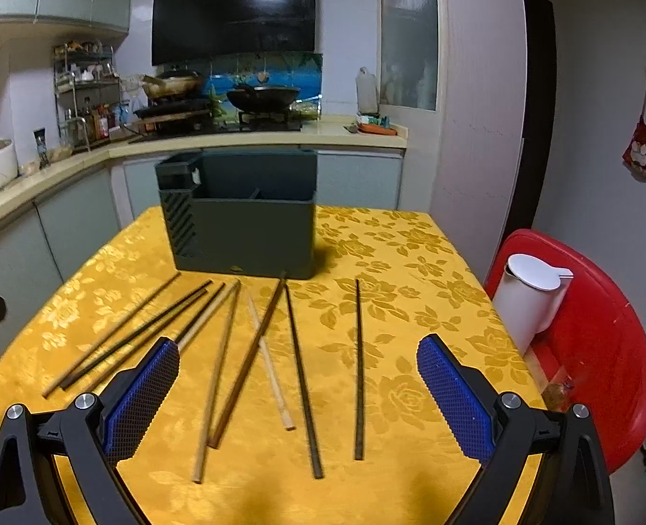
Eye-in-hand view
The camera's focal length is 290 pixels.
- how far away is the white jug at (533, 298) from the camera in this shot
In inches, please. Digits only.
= 19.2
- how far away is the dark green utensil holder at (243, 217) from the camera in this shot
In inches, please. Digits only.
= 14.5
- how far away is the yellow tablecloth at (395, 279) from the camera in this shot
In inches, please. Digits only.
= 16.0
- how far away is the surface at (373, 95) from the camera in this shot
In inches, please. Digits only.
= 50.3
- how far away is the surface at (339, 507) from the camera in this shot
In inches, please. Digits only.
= 6.5
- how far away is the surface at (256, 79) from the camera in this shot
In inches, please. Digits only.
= 51.1
